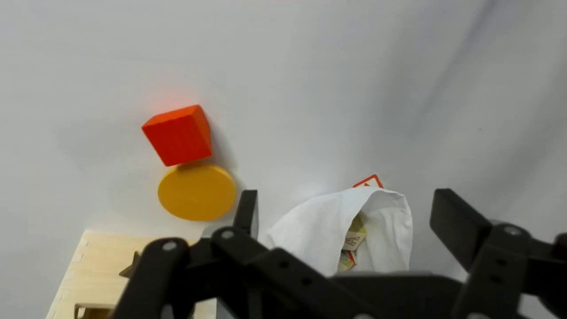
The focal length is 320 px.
- Rejecting the object shown higher in the frame, which of the yellow disc or the orange block at (176,130) would be chosen?
- The yellow disc.
- Would the horizontal pixel coordinate of the centre be smaller than that of the yellow disc?
- No.
